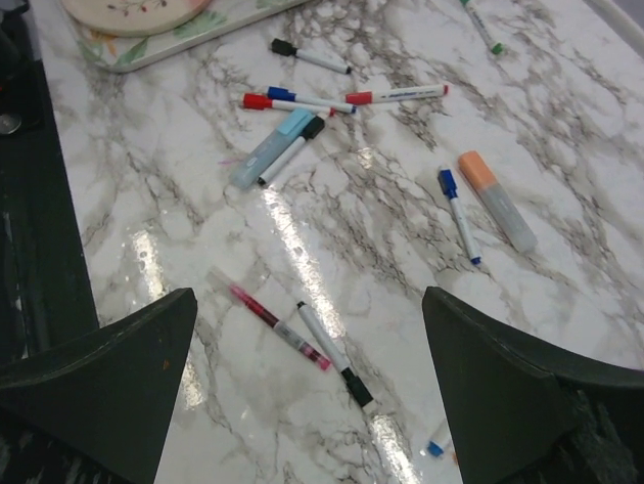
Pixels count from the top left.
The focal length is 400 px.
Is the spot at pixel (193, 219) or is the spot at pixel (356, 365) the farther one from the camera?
spot at pixel (193, 219)

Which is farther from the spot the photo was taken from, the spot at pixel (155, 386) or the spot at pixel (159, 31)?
spot at pixel (159, 31)

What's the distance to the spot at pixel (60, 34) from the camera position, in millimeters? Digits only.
513

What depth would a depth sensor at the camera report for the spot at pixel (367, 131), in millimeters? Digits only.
455

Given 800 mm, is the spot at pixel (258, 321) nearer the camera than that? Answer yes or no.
Yes.

